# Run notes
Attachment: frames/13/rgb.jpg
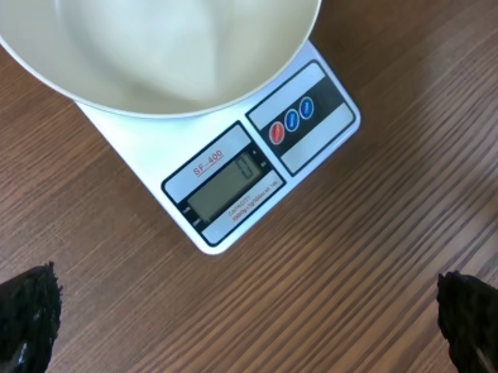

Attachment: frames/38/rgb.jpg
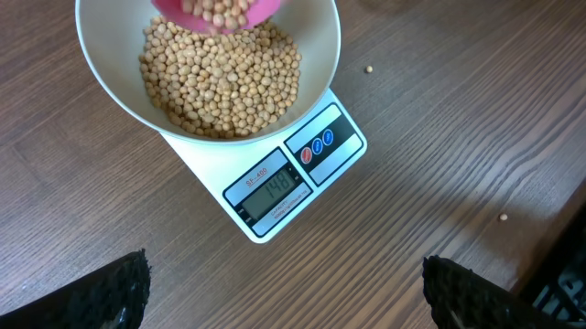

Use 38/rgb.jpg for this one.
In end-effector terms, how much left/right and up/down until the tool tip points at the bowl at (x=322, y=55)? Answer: You'd go 2.2 centimeters right and 4.8 centimeters up.
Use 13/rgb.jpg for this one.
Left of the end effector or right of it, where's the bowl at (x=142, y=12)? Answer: Left.
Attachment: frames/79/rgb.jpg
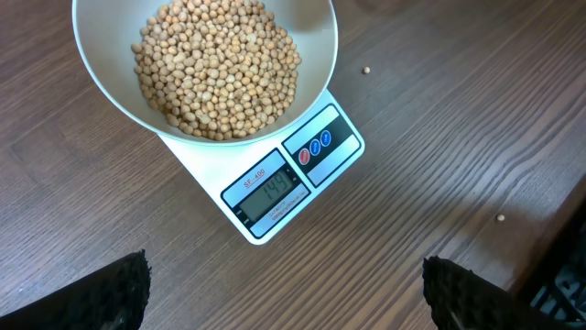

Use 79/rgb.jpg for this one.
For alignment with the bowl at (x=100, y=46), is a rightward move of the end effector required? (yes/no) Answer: no
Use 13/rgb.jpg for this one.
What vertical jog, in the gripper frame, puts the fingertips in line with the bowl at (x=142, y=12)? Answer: Around 3.6 centimeters up, I think.
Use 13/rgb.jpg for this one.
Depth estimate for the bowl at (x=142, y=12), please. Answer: Roughly 25.2 centimeters from the viewpoint.
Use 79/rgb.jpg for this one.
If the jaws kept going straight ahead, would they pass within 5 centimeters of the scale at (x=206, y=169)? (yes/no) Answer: no
